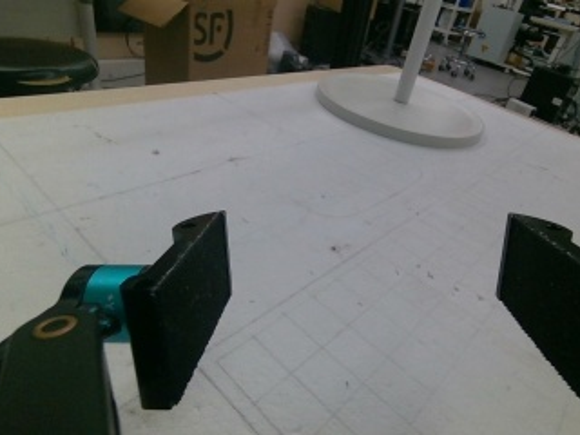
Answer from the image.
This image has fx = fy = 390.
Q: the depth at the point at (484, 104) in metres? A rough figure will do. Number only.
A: 0.62
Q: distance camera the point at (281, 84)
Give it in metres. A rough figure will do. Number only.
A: 0.50
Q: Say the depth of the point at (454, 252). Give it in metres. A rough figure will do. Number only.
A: 0.25
